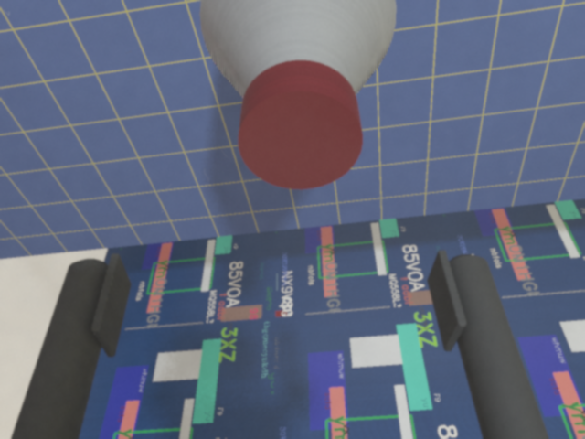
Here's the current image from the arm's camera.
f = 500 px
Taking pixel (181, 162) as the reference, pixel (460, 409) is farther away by 7.2 inches.
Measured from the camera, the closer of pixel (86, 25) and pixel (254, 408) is pixel (86, 25).
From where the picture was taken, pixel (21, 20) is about 11.7 inches away.
